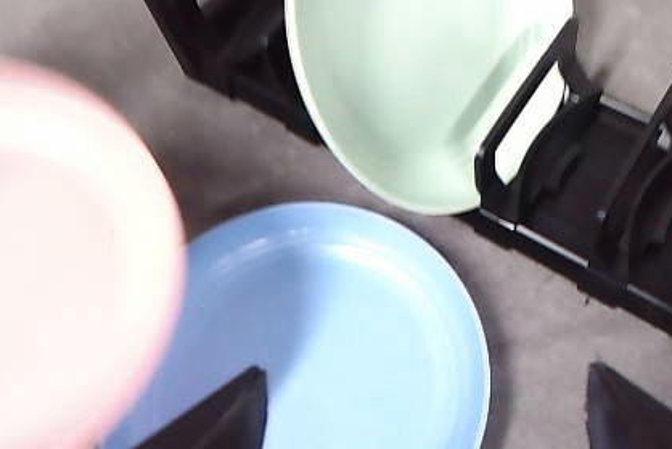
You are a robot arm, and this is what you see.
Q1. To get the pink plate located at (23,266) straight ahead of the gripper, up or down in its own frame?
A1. down

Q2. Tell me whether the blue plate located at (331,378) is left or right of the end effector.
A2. left

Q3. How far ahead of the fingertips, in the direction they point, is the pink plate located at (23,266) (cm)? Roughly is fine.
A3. 21

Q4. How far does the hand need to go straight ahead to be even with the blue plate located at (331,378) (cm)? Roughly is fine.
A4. 23

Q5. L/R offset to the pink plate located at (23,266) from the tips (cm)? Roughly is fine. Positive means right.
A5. -19

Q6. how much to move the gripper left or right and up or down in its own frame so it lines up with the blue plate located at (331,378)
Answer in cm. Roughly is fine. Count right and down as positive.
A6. -5, 15

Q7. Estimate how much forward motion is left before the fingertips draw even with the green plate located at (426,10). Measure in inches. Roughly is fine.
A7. 12

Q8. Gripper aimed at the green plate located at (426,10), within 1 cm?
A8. No

